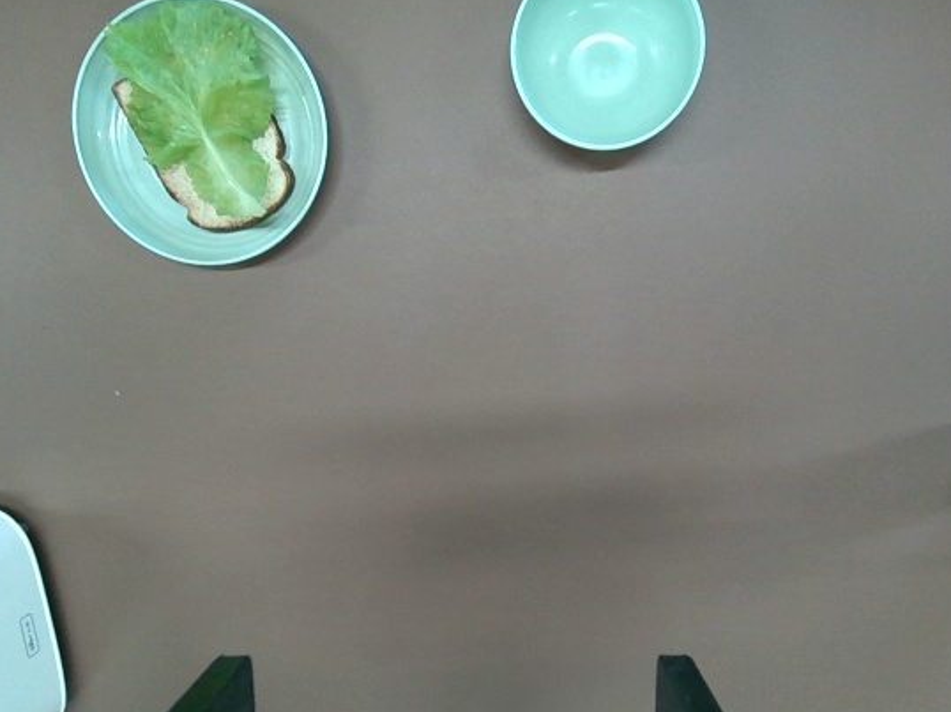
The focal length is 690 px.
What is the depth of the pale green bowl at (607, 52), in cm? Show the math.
Real span ≈ 13.3 cm
Edges: (511, 65), (700, 65)
Span in pixels = 700 − 511 = 189 px
Distance from the camera = focal length × real span / span in pixels = 690 × 13.3 / 189 = 48.6 cm
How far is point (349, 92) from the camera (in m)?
0.534
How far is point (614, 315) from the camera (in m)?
0.561
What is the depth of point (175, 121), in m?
0.514
